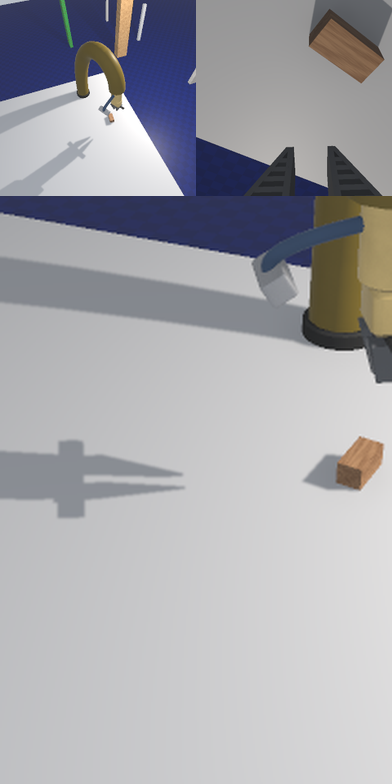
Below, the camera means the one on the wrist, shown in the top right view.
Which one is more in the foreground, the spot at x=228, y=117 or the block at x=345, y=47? The block at x=345, y=47
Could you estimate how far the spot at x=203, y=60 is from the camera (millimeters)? ~242 mm
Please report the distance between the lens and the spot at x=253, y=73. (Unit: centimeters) ~24.6 cm
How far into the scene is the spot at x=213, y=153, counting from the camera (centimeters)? ~145.6 cm
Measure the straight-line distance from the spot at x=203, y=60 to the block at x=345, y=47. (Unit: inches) ~4.7 in
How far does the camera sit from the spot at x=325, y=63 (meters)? ~0.236 m
